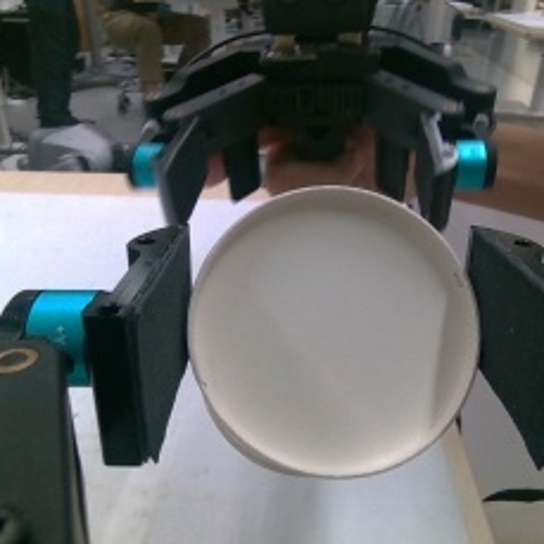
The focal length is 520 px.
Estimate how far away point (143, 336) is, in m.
0.073
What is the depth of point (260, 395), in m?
0.081
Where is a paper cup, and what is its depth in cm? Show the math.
Position in the image: (333, 319)
Edges: (188, 332), (476, 332)
Apparent span = 476 − 188 = 288 px
Real span ≈ 4.7 cm
Depth = focal length × real span / apparent span = 520 × 4.7 / 288 = 8.5 cm
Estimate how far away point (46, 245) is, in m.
0.451
